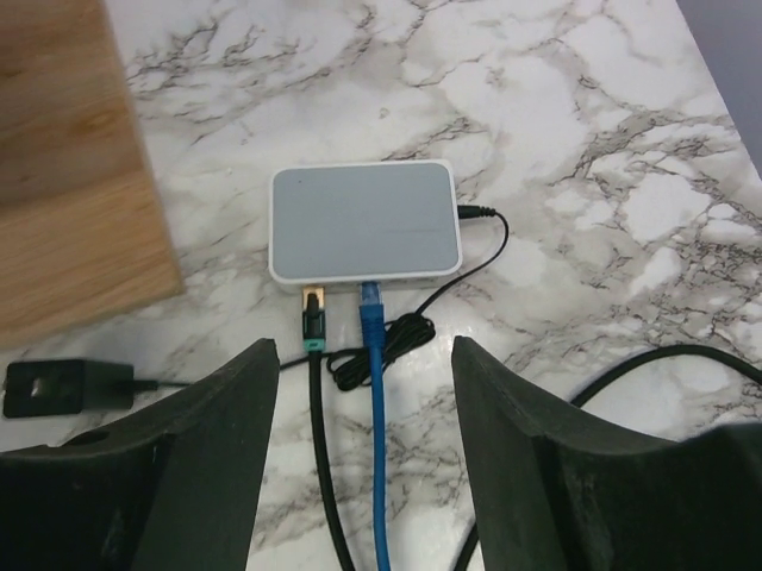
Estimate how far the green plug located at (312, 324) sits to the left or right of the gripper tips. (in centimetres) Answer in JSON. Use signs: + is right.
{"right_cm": -3.1}
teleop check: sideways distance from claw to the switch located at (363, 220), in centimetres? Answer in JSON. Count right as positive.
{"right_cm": -0.4}
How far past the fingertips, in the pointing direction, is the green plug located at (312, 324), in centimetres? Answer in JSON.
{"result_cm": 6.5}
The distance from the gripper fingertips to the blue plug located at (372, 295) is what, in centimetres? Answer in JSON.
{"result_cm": 10.5}
